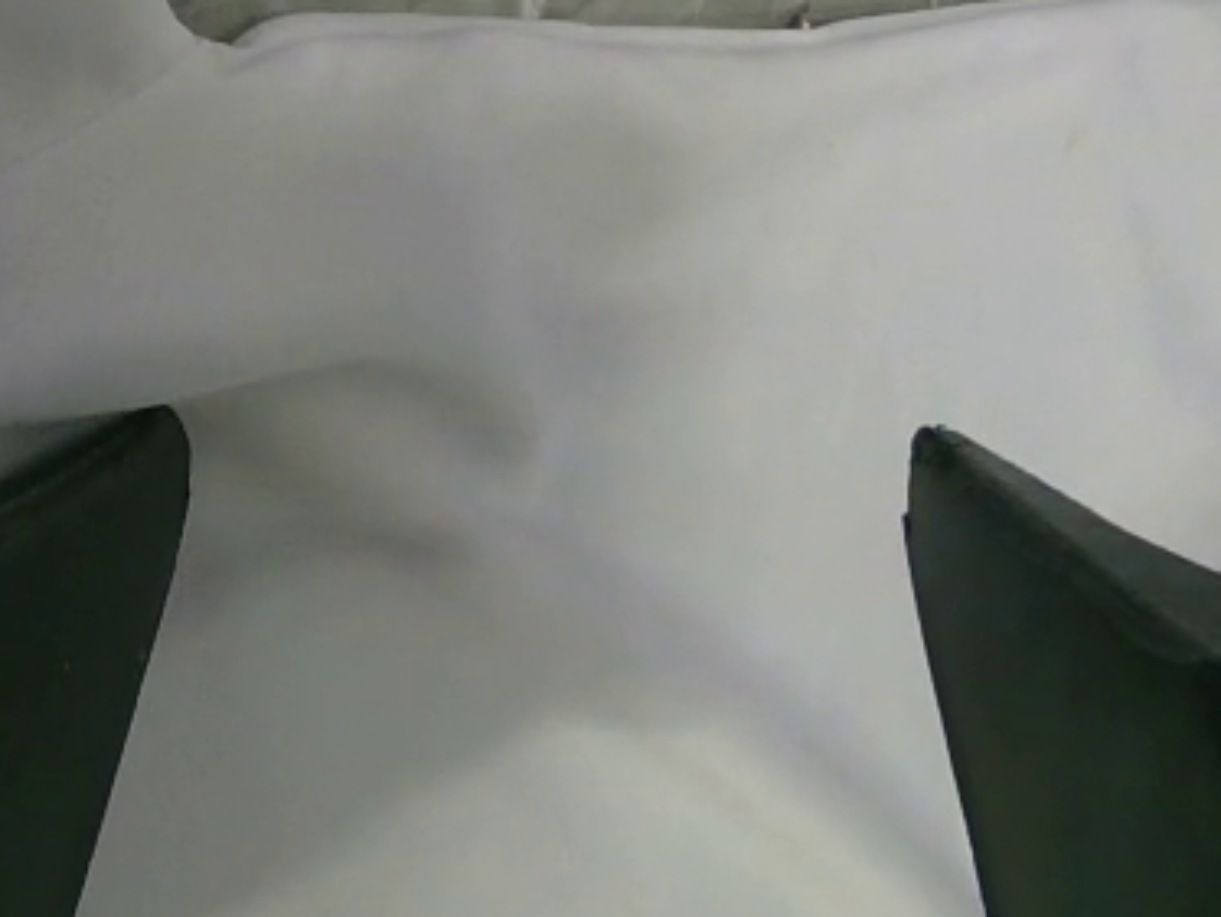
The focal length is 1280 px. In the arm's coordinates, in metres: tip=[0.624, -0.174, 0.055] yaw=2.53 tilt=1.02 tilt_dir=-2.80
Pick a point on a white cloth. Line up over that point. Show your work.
White cloth: at (553, 337)
Spot straight below the gripper: (392, 411)
Offset right in the image ~ 0.031 m
Offset up in the image ~ 0.007 m
Image right, in the arm's axes = (cos(yaw), sin(yaw)) = (cos(2.53), sin(2.53)) = (-0.819, 0.574)
Image up, in the arm's axes = (-sin(yaw), cos(yaw)) = (-0.574, -0.819)
Move = offset right * image right + offset up * image up = 0.031 * (-0.819, 0.574) + 0.007 * (-0.574, -0.819) = (-0.029, 0.012) m
Goal = tip + move = (0.624, -0.174) + (-0.029, 0.012) = (0.595, -0.162) m
Distance to move = sqrt((-0.029)**2 + 0.012**2) = 0.031 m
Lined up before moving (within 0.02 m)? 0.031 >= 0.02, so no
